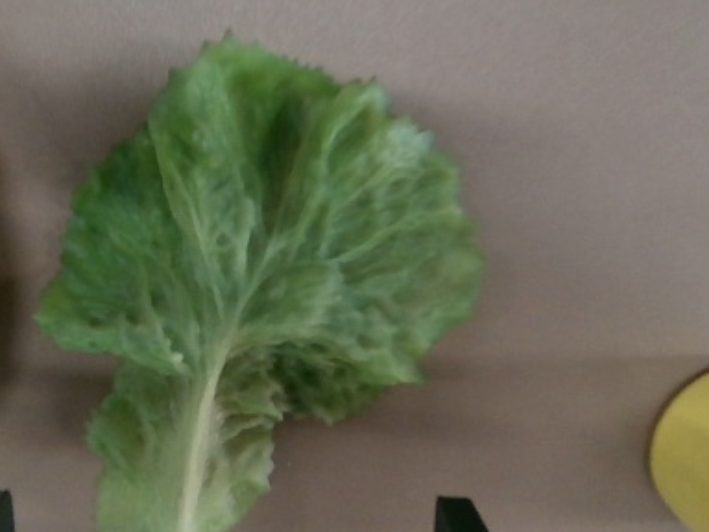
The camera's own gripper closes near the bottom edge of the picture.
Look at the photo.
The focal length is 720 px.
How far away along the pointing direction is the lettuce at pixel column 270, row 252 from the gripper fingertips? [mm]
48 millimetres
